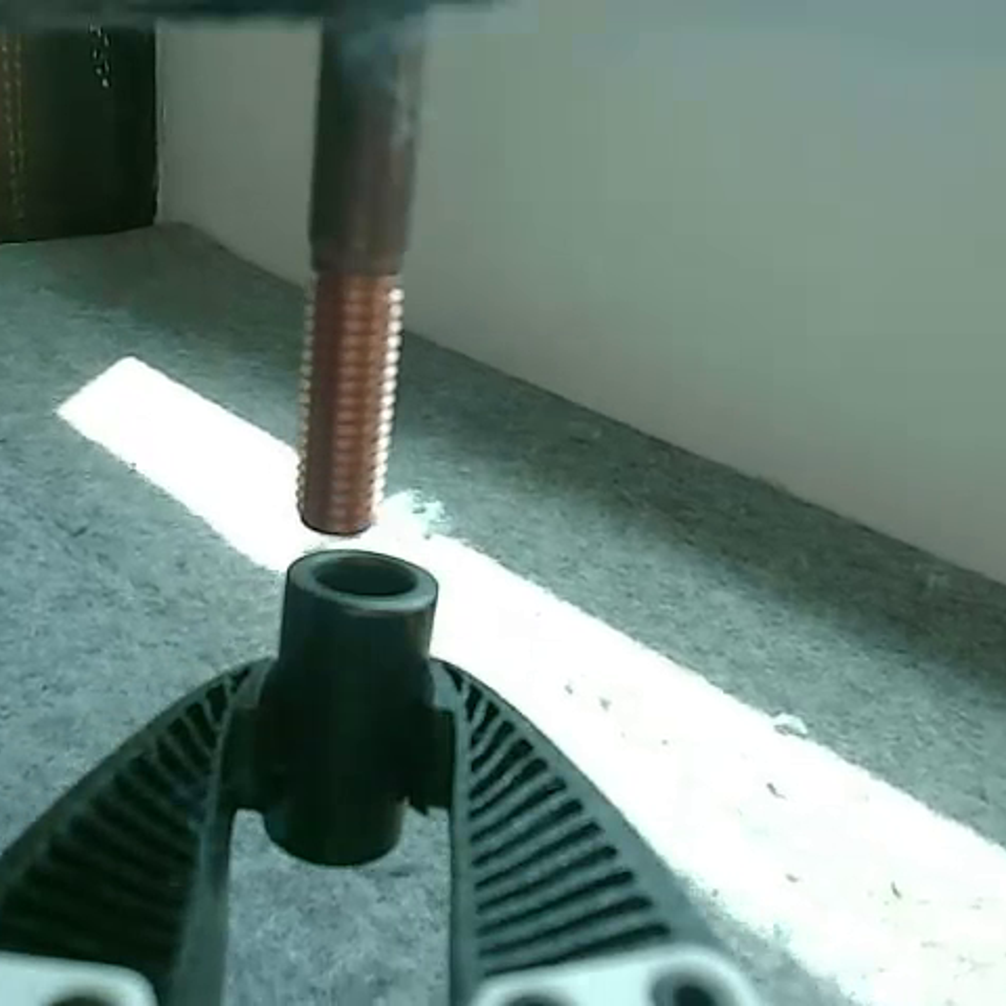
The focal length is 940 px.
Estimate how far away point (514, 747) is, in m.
0.106
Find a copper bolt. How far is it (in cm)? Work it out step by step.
Position in the image: (351, 367)
Edge pixels: (333, 534), (358, 277)
Apparent span = √((358 - 333)² + (534 - 277)²) = 258 px
Physical span ≈ 2.8 cm
Distance from the camera = focal length · physical span / apparent span = 940 · 2.8 / 258 = 10.2 cm
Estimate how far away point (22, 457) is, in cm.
43.0
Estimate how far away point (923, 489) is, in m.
0.444
